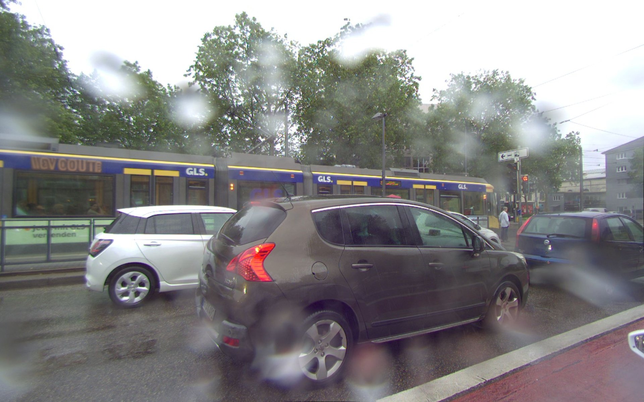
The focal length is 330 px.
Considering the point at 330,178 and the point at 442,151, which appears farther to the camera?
the point at 442,151

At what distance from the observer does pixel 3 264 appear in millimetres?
6639

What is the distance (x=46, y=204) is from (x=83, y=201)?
2.64ft

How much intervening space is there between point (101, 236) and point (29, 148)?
264 inches

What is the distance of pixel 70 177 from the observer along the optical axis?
933 centimetres

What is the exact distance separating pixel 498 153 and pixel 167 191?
15296mm

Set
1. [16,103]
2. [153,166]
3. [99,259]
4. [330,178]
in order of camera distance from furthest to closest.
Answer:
[16,103] → [330,178] → [153,166] → [99,259]

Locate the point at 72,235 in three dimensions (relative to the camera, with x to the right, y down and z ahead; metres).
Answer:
(-7.07, 0.85, 9.27)

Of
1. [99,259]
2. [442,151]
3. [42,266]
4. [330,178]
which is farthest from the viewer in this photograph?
[442,151]

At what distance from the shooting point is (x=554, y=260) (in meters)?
6.02

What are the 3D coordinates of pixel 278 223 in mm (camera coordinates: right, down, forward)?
(-374, 157, 2716)

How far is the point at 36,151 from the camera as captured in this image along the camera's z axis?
8951 mm

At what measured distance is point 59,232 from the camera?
358 inches

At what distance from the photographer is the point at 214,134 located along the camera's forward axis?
32146 mm

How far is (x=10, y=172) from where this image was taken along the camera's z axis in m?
10.3

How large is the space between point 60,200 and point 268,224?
956 centimetres

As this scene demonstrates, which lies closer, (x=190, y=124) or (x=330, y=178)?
(x=330, y=178)

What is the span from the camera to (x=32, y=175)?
28.9ft

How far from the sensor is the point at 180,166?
35.4 feet

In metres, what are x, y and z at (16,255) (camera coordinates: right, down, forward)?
(-7.34, 1.18, 7.88)

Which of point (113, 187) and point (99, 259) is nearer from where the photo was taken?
point (99, 259)

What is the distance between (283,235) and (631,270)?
20.7 feet

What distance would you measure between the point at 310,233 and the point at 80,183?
31.4 ft
